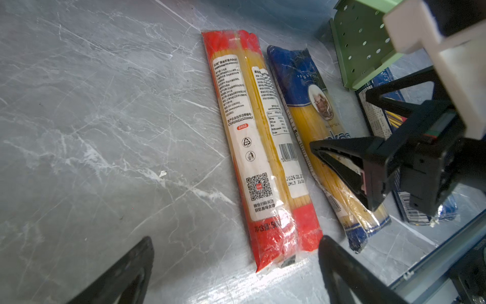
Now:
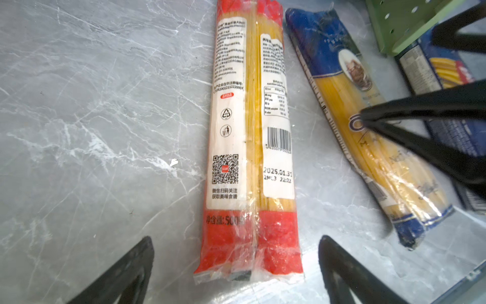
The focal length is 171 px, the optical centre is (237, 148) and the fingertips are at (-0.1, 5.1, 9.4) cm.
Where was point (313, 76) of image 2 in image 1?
[287, 104]
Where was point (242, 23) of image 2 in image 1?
[235, 59]
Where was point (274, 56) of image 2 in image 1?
[266, 84]
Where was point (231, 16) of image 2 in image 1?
[223, 55]
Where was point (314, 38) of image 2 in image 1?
[289, 73]
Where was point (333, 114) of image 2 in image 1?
[302, 138]
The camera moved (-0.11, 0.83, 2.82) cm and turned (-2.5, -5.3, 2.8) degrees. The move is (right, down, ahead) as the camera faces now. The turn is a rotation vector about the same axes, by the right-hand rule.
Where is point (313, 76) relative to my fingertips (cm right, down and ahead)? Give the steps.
Match in image 1: (287, 104)
Lens distortion: small
Corrected for the turn = (287, 104) rotated by (2.5, 5.3, -2.8) degrees = (303, 91)
Parallax in y = 91 - 76 = 15 px
Pixels from centre = 91 - 148 = -57 px
Depth = (focal length * move down - pixels from centre * move ahead) / parallax = (171 * 0.83 - (-57) * 2.82) / 15 = (141.93 - (-160.74)) / 15 = 302.67 / 15 = 20.2 cm
Right of the camera ~ 9.1 cm
Down from the camera ~ -8.1 cm
From the fingertips = (right, down, depth) - fingertips = (9.1, -8.1, 20.2) - (-0.1, 5.1, 9.4) = (9.2, -13.2, 10.8) cm
Would the fingertips close on that exact spot? no
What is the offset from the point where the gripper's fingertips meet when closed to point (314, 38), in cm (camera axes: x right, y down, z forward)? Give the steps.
Match in image 1: (289, 73)
Lens distortion: small
Corrected for the turn = (289, 73) rotated by (2.5, 5.3, -2.8) degrees = (304, 58)
Parallax in y = 58 - 38 = 20 px
Pixels from centre = 58 - 148 = -90 px
Depth = (focal length * move down - pixels from centre * move ahead) / parallax = (171 * 0.83 - (-90) * 2.82) / 20 = (141.93 - (-253.8)) / 20 = 395.73 / 20 = 19.8 cm
Right of the camera ~ 9.0 cm
Down from the camera ~ -12.0 cm
From the fingertips = (right, down, depth) - fingertips = (9.0, -12.0, 19.8) - (-0.1, 5.1, 9.4) = (9.1, -17.1, 10.4) cm
Would the fingertips close on that exact spot? no
